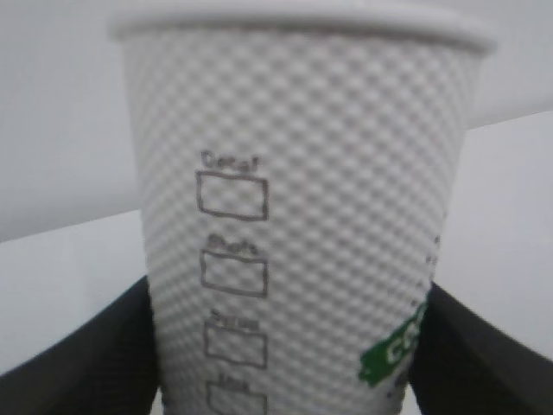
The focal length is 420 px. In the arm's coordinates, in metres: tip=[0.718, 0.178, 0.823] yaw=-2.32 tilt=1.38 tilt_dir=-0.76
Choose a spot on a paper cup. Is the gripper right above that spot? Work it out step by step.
Paper cup: pixel (298, 129)
Spot straight below the gripper: below the picture
Offset right in the picture ≈ -0.003 m
Offset up in the picture ≈ -0.029 m (as if seen from straight overhead; perspective puts the point's pixel above the landing spot)
Picture right, in the arm's axes = (cos(yaw), sin(yaw)) = (cos(-2.32), sin(-2.32)) = (-0.681, -0.732)
Picture up, in the arm's axes = (-sin(yaw), cos(yaw)) = (0.732, -0.681)
Move = offset right * picture right + offset up * picture up = -0.003 * (-0.681, -0.732) + (-0.029) * (0.732, -0.681) = (-0.019, 0.022) m
Target = tip + move = (0.718, 0.178) + (-0.019, 0.022) = (0.699, 0.200) m
Length of the move = sqrt((-0.019)^2 + 0.022^2) = 0.029 m
Lined up (within 0.02 m)? 0.029 >= 0.02, so no
